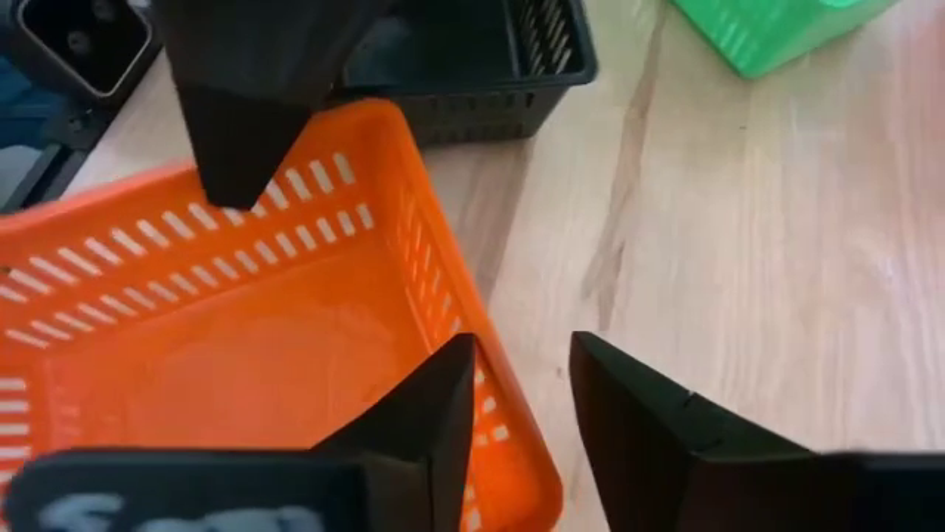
Question: For alignment with the orange basket at (214, 327), would you move the gripper left or right?
Answer: left

Question: Which direction, up or down in its own view, must the hand go to point right at the black basket at (507, 52)?
Answer: up

Question: camera to the orange basket at (214, 327) distance pls
(in centimetres) Number only.
Answer: 17.4

